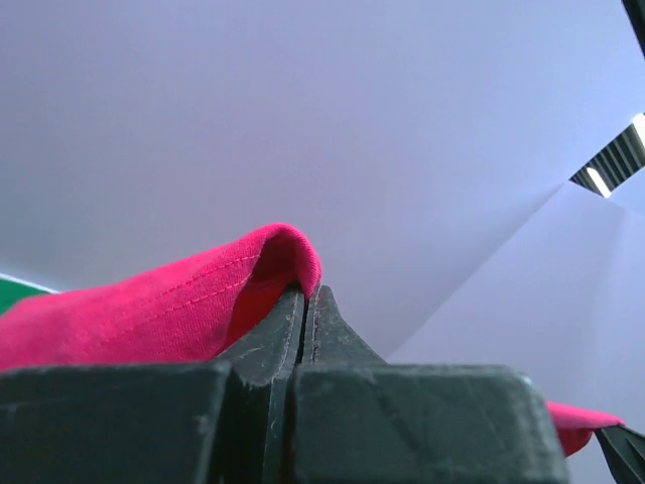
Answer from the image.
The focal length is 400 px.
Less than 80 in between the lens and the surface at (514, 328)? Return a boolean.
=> True
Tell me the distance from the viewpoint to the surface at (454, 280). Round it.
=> 46 in
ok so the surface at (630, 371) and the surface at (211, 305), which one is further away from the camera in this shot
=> The surface at (630, 371)
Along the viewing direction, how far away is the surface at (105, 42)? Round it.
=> 24 in
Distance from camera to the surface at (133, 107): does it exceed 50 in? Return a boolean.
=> False
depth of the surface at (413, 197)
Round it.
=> 38 in
